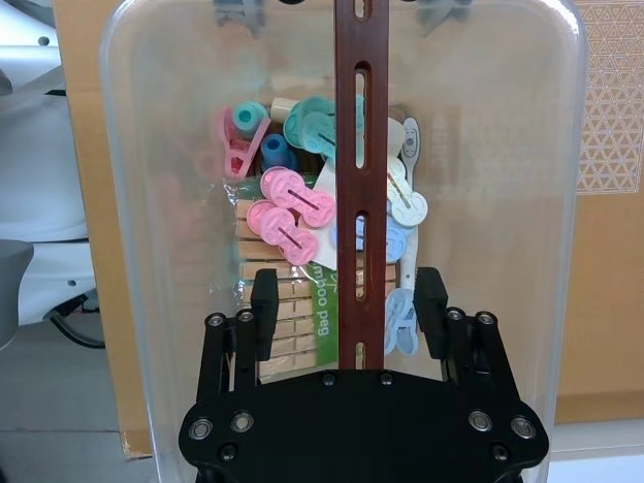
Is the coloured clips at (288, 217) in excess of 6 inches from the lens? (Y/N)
Y
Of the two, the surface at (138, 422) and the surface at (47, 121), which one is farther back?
The surface at (47, 121)
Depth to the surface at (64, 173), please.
Approx. 17.2 inches
